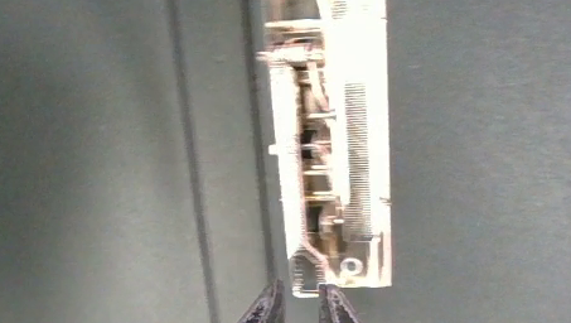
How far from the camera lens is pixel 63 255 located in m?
0.181

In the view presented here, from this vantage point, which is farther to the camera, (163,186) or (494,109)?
(163,186)

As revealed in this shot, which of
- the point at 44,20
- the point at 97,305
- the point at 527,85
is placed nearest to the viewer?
the point at 527,85

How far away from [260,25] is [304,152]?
0.036m

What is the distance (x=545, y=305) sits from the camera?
0.155 metres

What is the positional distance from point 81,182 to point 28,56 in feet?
0.129

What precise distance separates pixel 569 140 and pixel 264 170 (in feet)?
0.279

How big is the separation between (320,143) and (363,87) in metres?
0.019

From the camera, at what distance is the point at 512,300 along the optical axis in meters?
0.157

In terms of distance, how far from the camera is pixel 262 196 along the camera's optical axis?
164 millimetres

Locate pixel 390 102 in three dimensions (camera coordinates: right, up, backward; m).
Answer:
(0.029, 0.016, -0.150)

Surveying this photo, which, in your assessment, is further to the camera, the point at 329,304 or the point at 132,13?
the point at 132,13

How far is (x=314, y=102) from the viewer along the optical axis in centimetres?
15.1

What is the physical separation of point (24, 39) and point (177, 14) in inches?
1.86

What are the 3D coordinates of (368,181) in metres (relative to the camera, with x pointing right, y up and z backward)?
(0.023, -0.006, -0.150)

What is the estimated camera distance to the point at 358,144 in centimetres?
14.9

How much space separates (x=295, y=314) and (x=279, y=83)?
73 mm

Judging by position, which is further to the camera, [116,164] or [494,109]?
[116,164]

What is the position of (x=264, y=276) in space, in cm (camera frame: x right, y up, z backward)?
(-0.7, -3.6, -17.0)

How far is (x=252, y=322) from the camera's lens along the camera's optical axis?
10.9 centimetres

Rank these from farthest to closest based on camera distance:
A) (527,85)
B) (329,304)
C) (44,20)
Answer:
(44,20) > (527,85) > (329,304)

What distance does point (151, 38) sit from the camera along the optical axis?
15.9 cm

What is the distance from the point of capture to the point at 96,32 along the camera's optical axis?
161 millimetres
